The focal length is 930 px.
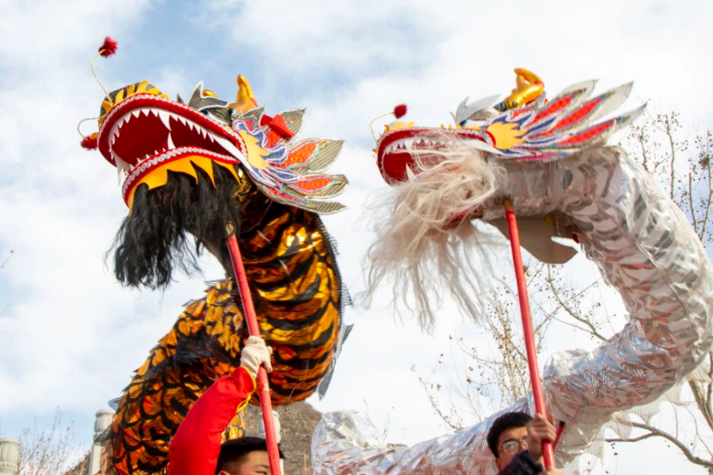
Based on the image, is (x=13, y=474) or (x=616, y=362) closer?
(x=616, y=362)

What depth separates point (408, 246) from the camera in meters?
2.88

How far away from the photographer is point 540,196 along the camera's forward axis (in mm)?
2872

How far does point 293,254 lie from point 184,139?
60cm

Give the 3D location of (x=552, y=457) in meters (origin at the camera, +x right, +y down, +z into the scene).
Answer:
(0.50, 0.56, 2.39)

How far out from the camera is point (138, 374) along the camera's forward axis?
380 centimetres

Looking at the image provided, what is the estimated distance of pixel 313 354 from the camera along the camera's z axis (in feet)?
11.7

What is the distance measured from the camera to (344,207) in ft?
11.7

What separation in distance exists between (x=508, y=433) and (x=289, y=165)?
1361 mm

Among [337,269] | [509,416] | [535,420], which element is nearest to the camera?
[535,420]

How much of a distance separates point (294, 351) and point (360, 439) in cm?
53

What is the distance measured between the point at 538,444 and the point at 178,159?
156cm

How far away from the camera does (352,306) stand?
3658mm

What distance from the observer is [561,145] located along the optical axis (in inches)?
110

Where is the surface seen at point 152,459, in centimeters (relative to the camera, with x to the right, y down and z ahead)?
(-82, 89, 373)

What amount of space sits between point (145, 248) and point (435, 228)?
1.01m

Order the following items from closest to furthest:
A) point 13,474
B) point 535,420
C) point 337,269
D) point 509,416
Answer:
point 535,420, point 509,416, point 337,269, point 13,474

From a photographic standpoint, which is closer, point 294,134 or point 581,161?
point 581,161

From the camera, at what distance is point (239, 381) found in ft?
8.58

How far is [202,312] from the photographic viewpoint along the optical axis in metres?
3.61

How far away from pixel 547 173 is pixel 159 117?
1.34 m

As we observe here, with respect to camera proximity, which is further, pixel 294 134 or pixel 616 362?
pixel 294 134

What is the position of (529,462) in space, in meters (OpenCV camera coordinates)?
(0.44, 0.57, 2.36)
